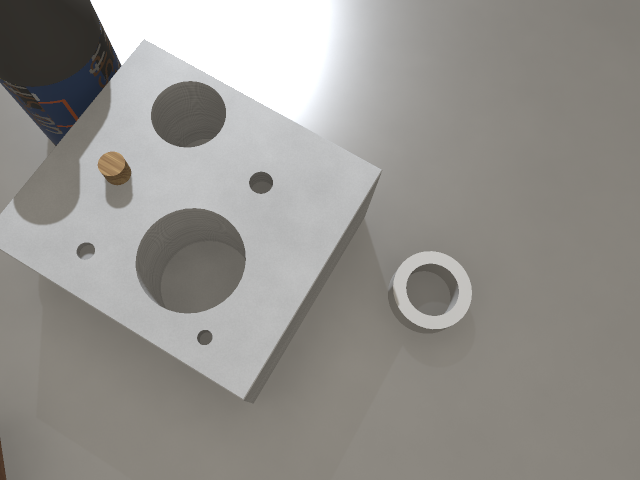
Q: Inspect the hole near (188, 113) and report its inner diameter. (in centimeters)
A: 4.0cm
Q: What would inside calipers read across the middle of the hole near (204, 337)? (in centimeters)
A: 0.7cm
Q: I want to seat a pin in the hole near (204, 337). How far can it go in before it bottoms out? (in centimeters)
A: 0.8cm
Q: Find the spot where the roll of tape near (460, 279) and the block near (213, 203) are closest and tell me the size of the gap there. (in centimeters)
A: 3.4cm
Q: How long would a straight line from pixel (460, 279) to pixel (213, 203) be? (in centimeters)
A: 15.5cm
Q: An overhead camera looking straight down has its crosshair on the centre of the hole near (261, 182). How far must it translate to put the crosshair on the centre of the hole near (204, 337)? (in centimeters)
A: 8.3cm
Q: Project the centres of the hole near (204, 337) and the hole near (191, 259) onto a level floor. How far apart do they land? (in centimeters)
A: 3.9cm
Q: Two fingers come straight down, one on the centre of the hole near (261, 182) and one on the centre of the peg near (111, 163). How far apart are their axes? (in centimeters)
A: 7.3cm
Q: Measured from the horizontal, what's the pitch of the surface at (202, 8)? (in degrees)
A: 0°
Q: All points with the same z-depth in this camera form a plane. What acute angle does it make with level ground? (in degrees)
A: 17°
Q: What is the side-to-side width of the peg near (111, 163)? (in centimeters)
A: 1.3cm
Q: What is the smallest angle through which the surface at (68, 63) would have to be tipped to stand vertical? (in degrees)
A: 0°
